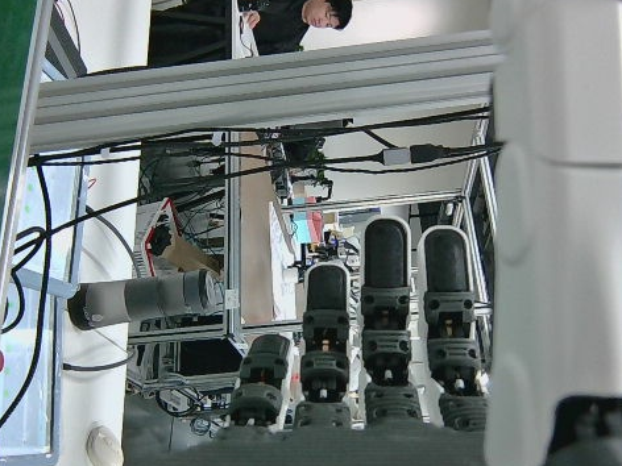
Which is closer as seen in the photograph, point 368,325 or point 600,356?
point 600,356

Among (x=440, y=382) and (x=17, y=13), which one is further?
(x=17, y=13)

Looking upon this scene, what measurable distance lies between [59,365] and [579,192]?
3.100ft

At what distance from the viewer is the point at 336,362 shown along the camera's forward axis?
8.45 inches

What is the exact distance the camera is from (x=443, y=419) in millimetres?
161

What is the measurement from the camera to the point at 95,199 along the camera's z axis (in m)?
1.11

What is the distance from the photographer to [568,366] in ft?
0.22

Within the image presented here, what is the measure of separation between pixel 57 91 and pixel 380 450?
56.2cm

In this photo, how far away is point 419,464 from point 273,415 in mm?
95

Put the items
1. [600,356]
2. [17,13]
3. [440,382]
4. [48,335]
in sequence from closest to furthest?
[600,356] → [440,382] → [17,13] → [48,335]

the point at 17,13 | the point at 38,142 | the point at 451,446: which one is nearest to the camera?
the point at 451,446

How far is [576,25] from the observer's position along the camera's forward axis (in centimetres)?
7.5

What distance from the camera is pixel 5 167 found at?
366 millimetres

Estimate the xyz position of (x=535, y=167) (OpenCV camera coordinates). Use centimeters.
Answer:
(2.7, -0.8, 7.4)

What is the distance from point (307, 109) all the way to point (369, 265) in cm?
35.8

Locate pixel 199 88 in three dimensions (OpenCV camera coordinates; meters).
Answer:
(-0.100, -0.130, 0.561)

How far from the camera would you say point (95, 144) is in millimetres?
572

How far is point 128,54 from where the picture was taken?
138.3cm

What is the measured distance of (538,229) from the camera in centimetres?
7.3

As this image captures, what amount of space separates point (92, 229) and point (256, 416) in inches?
38.91

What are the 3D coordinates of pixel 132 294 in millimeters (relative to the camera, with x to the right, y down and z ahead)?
(-296, 102, 1020)

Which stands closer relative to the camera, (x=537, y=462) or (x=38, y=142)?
(x=537, y=462)
